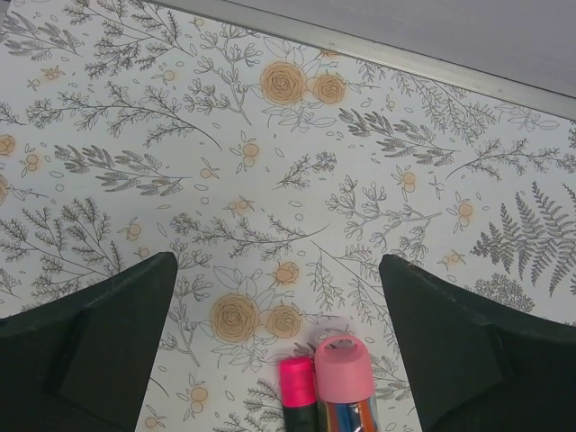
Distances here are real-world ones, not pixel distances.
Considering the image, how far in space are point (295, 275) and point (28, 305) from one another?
0.701ft

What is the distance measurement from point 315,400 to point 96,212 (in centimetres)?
23.0

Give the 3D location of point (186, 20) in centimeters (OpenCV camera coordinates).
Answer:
(-8.2, -17.3, 30.4)

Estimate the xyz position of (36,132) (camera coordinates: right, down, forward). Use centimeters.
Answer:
(-20.1, -7.1, 28.7)

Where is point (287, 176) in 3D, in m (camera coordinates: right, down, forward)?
(0.006, -0.036, 0.299)

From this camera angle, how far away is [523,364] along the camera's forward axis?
2.48 inches

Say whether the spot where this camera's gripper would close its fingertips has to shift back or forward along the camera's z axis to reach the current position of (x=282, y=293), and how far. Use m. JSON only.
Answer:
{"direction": "forward", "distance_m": 0.142}

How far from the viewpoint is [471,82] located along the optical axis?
32.1 cm

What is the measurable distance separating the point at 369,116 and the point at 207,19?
0.165 metres

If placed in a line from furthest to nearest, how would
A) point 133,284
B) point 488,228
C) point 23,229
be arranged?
point 488,228 > point 23,229 > point 133,284

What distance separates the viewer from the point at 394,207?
0.304 metres

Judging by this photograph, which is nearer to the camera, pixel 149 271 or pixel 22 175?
pixel 149 271

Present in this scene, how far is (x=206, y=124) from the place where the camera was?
29.8 cm

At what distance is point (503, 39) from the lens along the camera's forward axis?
29.5 centimetres

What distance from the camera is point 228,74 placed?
0.994ft

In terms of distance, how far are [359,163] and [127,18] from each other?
236 millimetres

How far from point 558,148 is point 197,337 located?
1.186 feet

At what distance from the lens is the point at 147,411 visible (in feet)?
0.905

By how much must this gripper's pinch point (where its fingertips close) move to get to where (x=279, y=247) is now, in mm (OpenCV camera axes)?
(0, 6, 145)

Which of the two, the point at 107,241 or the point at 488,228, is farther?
the point at 488,228

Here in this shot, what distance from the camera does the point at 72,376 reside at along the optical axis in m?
0.079

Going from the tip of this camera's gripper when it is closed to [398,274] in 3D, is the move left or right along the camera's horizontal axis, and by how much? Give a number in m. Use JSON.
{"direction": "right", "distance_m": 0.045}

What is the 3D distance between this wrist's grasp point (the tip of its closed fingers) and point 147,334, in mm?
57

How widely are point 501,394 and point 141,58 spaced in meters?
0.330

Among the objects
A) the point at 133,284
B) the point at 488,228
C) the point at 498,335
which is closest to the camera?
the point at 498,335

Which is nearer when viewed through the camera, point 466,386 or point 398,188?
point 466,386

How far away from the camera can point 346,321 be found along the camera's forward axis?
0.293 meters
